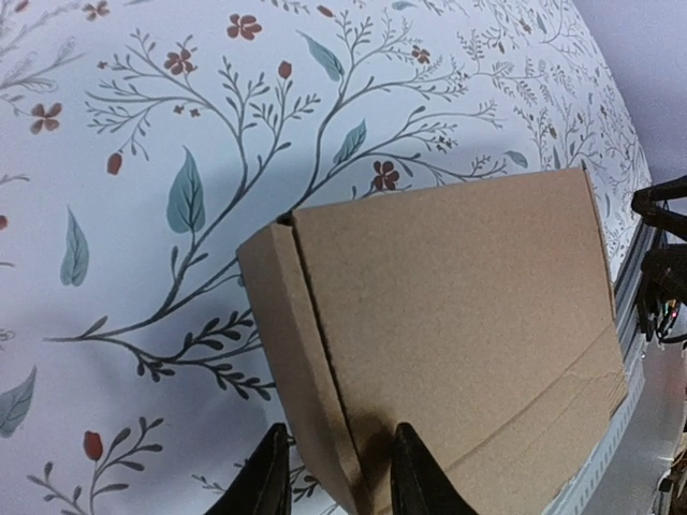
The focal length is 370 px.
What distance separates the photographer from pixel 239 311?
12.8cm

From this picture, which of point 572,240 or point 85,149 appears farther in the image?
point 572,240

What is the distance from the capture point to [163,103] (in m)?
0.122

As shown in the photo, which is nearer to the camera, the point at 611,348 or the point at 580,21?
the point at 611,348

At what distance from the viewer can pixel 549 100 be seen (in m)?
0.263

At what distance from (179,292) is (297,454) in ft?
0.256

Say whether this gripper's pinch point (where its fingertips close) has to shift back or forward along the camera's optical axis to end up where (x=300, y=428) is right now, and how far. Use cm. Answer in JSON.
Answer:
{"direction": "forward", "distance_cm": 2.2}

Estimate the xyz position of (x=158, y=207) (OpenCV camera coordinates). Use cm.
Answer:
(-6.4, -1.6, 11.8)

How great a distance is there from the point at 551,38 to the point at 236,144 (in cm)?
36.2

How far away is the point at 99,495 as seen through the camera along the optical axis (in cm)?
9.2

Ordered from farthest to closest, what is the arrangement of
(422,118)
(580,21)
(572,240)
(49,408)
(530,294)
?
(580,21) > (422,118) > (572,240) > (530,294) > (49,408)

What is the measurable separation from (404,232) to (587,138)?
315 mm

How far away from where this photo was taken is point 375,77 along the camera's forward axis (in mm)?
171

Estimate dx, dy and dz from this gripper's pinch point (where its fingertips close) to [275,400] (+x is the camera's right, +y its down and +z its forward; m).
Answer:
(-0.025, 0.004, 0.037)

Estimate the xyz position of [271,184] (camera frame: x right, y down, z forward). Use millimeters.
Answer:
(-27, -26, 139)

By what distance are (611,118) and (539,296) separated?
0.390m

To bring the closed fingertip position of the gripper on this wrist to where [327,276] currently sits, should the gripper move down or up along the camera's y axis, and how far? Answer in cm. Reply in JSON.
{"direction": "up", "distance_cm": 4.7}

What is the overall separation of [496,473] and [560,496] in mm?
202

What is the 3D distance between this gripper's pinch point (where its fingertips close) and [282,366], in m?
0.030

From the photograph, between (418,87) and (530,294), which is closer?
(530,294)

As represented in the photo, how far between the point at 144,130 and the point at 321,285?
0.300 feet

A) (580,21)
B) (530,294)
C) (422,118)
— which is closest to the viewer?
(530,294)

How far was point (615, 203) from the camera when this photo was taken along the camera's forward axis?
0.312m

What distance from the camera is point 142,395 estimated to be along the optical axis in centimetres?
10.7

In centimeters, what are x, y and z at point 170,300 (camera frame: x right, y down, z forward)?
(-5.9, 1.7, 11.7)

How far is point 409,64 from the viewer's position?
0.605 feet

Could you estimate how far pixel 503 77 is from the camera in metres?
0.230
